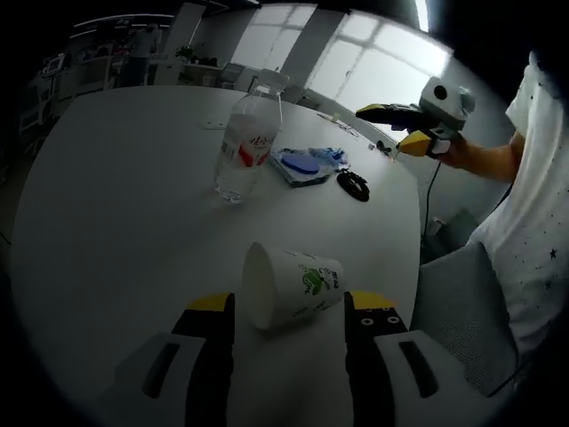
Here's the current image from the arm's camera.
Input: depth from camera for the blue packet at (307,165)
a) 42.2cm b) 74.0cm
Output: a
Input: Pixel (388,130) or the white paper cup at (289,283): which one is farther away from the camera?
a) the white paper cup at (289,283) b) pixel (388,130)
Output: b
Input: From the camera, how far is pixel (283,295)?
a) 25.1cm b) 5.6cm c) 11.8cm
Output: c
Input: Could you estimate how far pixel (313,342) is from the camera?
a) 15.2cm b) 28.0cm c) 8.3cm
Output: a
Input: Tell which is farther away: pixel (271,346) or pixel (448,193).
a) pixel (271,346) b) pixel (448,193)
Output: b
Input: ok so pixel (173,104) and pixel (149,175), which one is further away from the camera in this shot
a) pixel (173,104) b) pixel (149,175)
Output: a
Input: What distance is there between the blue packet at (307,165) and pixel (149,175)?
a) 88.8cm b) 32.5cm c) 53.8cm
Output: b
